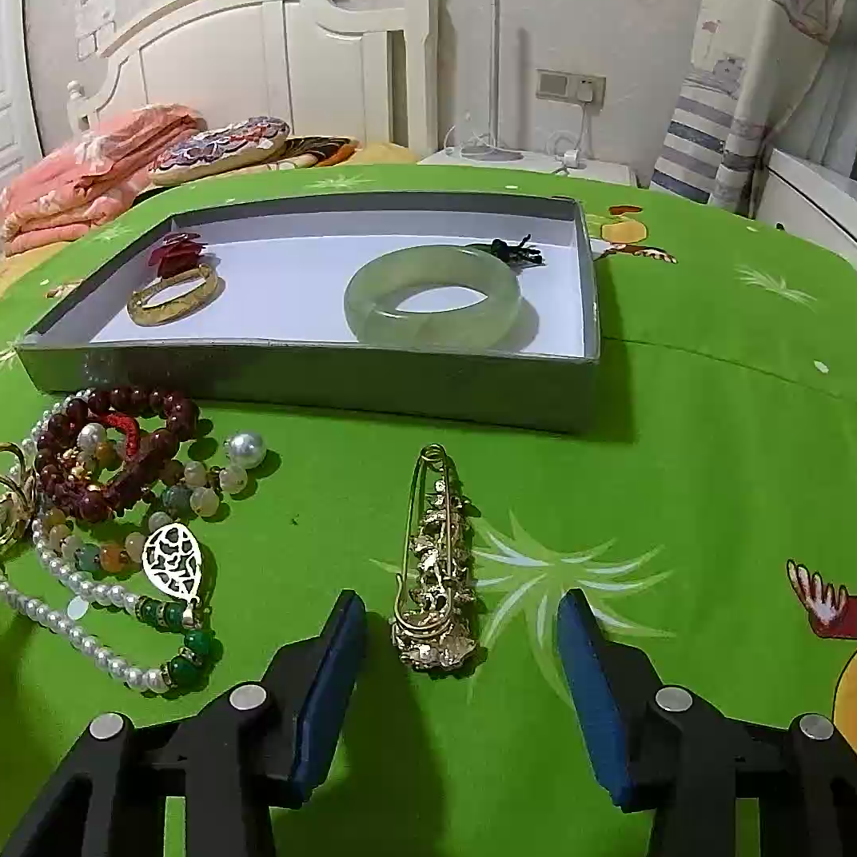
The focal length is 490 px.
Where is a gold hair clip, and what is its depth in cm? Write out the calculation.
Position in the image: (436, 564)
Edges: (402, 560), (473, 556)
Size in the image = sqrt((473 - 402)^2 + (560 - 556)^2) = 71 px
Physical size: about 2.0 cm
Distance from the camera = focal length * physical size / size in the image = 490 * 2.0 / 71 = 13.8 cm
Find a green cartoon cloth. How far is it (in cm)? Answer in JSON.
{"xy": [738, 476], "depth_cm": 15.9}
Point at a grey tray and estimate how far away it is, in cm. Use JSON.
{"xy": [316, 377], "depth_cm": 16.8}
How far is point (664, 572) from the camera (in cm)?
13.6
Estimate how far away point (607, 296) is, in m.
0.237
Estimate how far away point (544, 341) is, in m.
0.204
